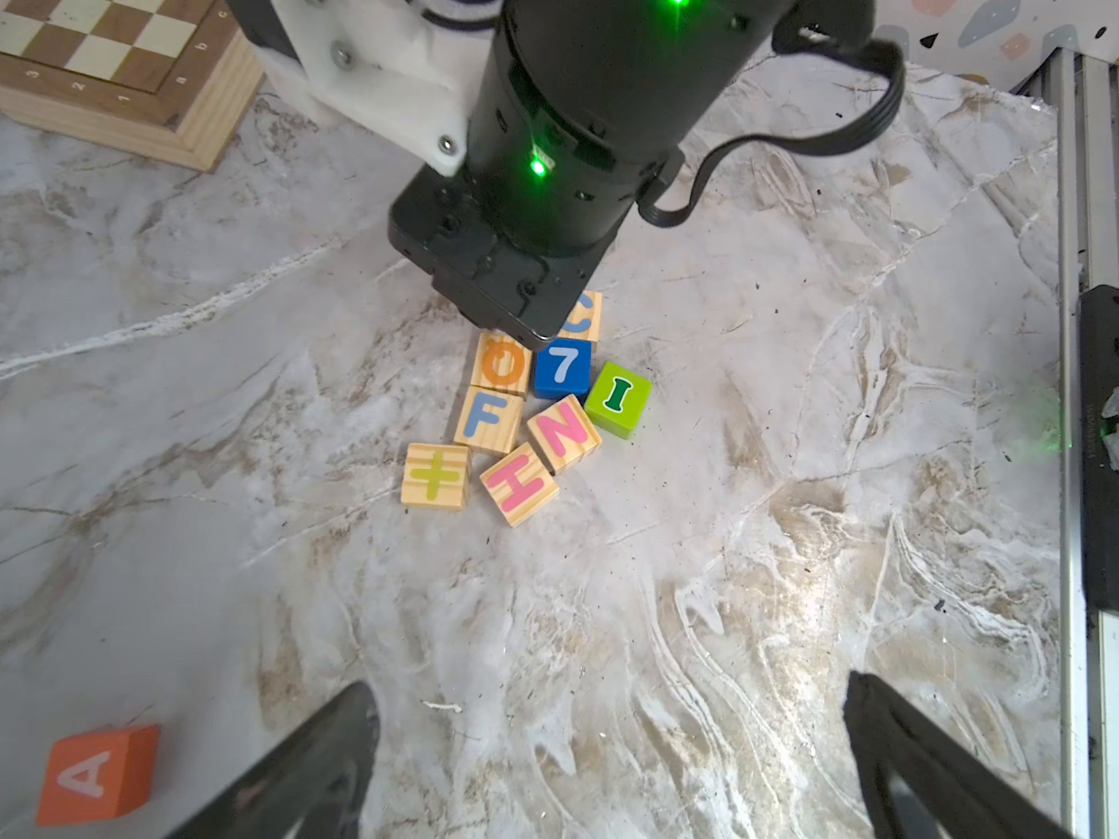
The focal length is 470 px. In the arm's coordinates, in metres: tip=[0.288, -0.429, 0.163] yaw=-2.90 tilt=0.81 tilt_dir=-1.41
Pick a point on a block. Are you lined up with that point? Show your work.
Block: at (97, 773)
Going straight down, the gripper lands at: (592, 650)
Gap right in the image ≈ -0.203 m
Gap up in the image ≈ -0.041 m
Image right, in the arm's axes = (cos(yaw), sin(yaw)) = (cos(-2.90), sin(-2.90)) = (-0.971, -0.239)
Image up, in the arm's axes = (-sin(yaw), cos(yaw)) = (0.239, -0.971)
Move = gap right × image right + gap up × image up = -0.203 × (-0.971, -0.239) + (-0.041) × (0.239, -0.971) = (0.187, 0.088) m
New position = tip + move = (0.288, -0.429) + (0.187, 0.088) = (0.475, -0.341) m
Distance to move = √(0.187² + 0.088²) = 0.207 m
Lined up (within 0.02 m)? 0.207 ≥ 0.02, so no
